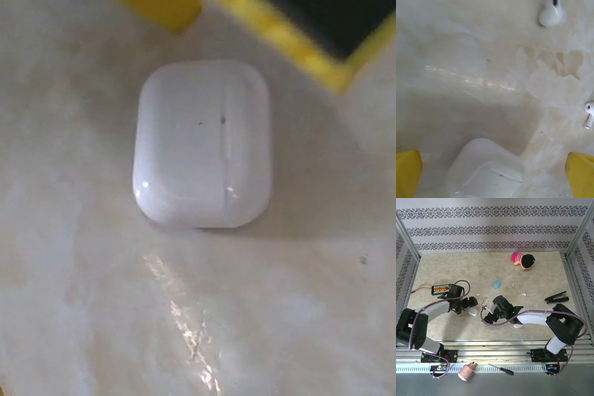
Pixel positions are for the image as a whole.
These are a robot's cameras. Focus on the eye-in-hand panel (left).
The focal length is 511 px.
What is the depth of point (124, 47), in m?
0.200
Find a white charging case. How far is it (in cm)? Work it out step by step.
Location: (202, 142)
Edge pixels: (202, 61), (202, 228)
Apparent span = 228 - 61 = 167 px
Real span ≈ 5.7 cm
Depth = focal length * real span / apparent span = 511 * 5.7 / 167 = 17.4 cm
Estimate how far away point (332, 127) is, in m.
0.185
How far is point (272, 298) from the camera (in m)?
0.161
